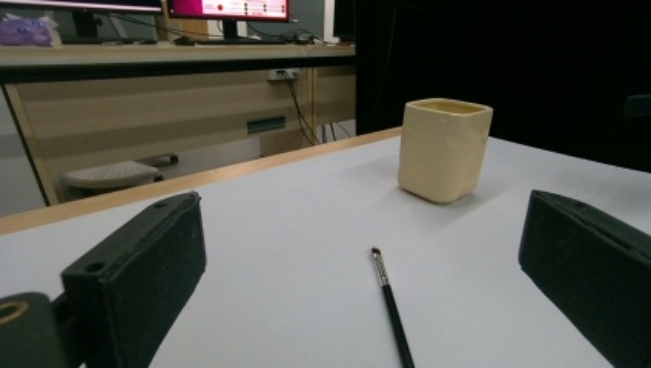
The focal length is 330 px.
**Measured side to side, is the cup located at (x=446, y=124) larger than 0.23 m? Answer in JSON.**
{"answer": false}

**The cup located at (x=446, y=124) from the thin black pen located at (x=392, y=307), distance in meters? Answer in JSON.**
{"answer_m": 0.207}

**distance camera the cup located at (x=446, y=124)
Report lengths in meters. Answer in JSON.**
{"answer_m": 0.355}

